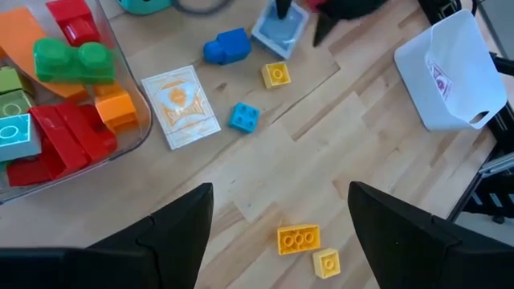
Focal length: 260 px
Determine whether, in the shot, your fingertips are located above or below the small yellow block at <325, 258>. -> Above
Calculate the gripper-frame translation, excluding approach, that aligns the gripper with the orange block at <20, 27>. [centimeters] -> Left: 24.1 centimetres, then up: 7.9 centimetres
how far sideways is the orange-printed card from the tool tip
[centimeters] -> Left: 10.2 centimetres
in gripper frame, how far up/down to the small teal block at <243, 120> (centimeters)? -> Down: 3.0 centimetres
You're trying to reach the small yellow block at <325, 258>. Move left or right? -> Right
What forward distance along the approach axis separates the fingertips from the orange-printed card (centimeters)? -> 21.7 centimetres
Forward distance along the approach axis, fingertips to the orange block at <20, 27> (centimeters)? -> 17.6 centimetres
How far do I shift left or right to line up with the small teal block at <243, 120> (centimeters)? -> Left: 3.2 centimetres
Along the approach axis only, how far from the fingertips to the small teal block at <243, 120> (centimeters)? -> 24.0 centimetres
